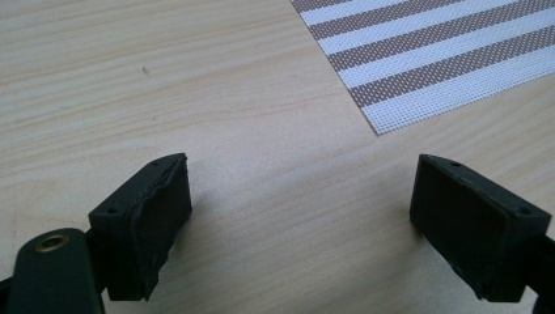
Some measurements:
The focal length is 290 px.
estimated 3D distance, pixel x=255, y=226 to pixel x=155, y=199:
4 cm.
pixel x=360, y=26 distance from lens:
15 cm.
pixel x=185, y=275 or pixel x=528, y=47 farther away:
Pixel x=528, y=47.
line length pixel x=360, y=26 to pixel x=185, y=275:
14 cm.
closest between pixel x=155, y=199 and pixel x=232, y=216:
Pixel x=155, y=199.
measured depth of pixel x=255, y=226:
10 cm.
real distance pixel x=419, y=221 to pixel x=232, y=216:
7 cm.
